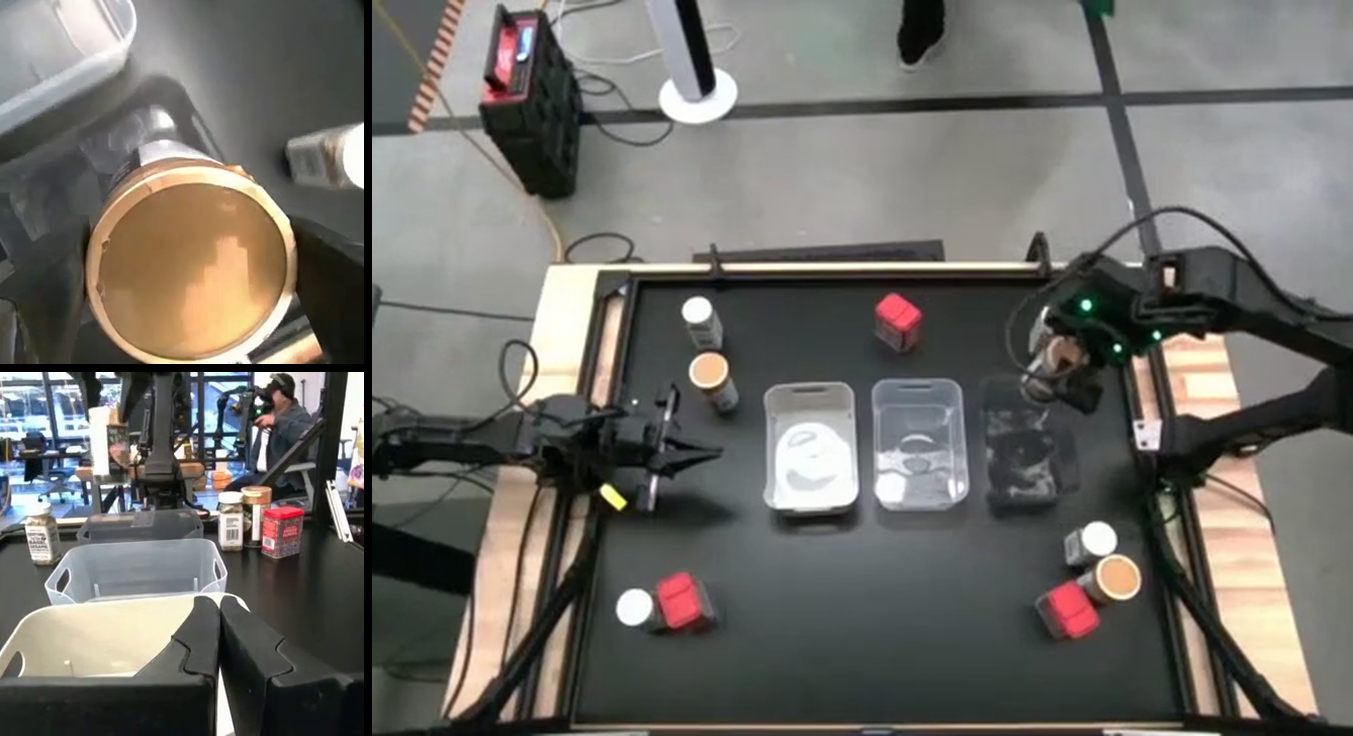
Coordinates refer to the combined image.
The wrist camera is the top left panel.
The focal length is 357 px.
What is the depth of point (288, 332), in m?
0.34
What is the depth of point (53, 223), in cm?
34.4
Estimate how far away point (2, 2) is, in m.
0.34
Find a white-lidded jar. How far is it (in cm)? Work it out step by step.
Position in the image: (349, 155)
Edges: (346, 124), (346, 188)
Size in the image = 188 - 124 = 64 px
Actual size ≈ 4.7 cm
Distance = focal length * actual size / size in the image = 357 * 4.7 / 64 = 26.2 cm
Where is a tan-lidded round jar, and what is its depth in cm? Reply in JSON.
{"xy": [189, 260], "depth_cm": 9.3}
